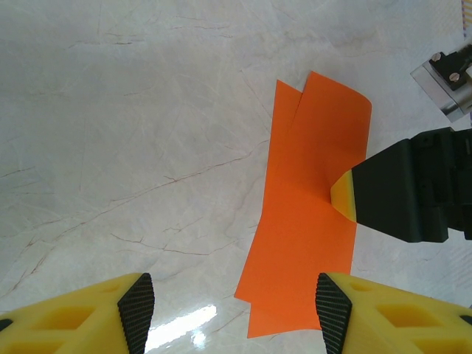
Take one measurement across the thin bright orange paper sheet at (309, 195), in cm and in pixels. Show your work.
Real size ≈ 21.5 cm
Edge pixels: (282, 331), (333, 81)
Size in pixels = √((333 - 282)² + (331 - 81)²) = 255 px
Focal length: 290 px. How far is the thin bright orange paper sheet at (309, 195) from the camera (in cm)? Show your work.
Distance from the camera = focal length · real size / size in pixels = 290 · 21.5 / 255 = 24.5 cm
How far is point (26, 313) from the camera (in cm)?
6.5
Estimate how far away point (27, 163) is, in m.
0.129
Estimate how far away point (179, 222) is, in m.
0.171
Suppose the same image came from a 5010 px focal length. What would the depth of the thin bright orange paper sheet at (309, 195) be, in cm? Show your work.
Distance from the camera = focal length · real size / size in pixels = 5010 · 21.5 / 255 = 422.4 cm
